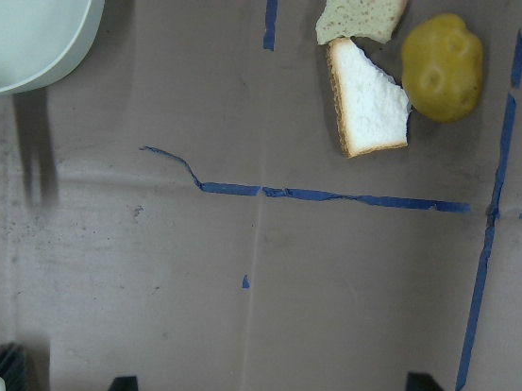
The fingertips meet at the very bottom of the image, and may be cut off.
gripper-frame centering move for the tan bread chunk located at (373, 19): 111 mm to the right, then 219 mm up
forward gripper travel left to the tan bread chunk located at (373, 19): 266 mm
